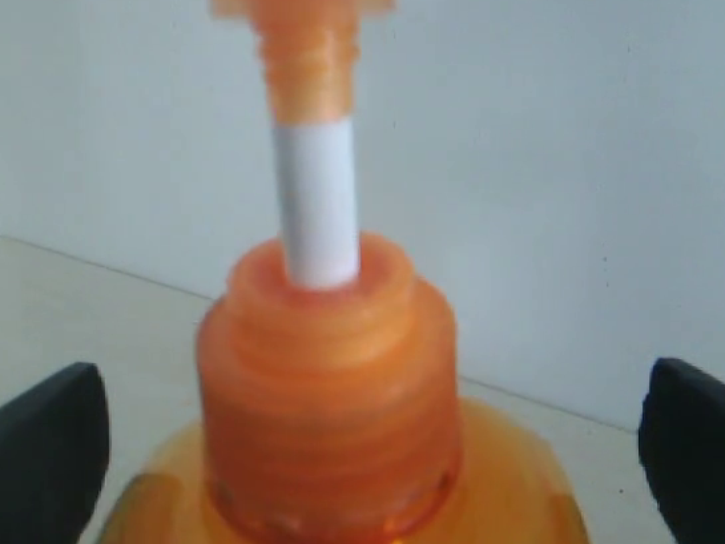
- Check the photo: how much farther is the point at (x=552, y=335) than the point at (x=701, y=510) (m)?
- That's about 0.317 m.
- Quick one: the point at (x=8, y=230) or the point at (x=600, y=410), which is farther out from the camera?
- Probably the point at (x=8, y=230).
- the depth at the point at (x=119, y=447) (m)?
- I'd estimate 0.428 m.
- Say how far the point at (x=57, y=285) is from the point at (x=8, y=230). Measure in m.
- I'd say 0.133 m.
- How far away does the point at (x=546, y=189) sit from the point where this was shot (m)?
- About 0.375 m.
